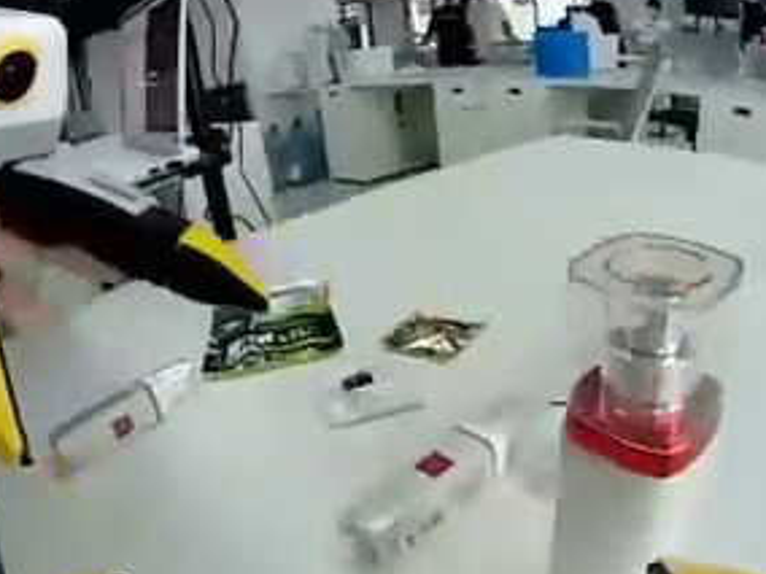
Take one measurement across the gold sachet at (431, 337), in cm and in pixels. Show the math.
Actual size: about 6.9 cm
Edge pixels: (391, 330), (471, 344)
Size in the image = sqrt((471 - 391)^2 + (344 - 330)^2) = 81 px
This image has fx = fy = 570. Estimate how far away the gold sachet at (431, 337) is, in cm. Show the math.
Distance from the camera = focal length * actual size / size in the image = 570 * 6.9 / 81 = 48.6 cm
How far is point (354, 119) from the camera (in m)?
3.80
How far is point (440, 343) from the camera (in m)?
0.44
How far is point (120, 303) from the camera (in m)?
0.63
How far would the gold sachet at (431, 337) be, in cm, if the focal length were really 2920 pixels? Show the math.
Distance from the camera = focal length * actual size / size in the image = 2920 * 6.9 / 81 = 248.7 cm
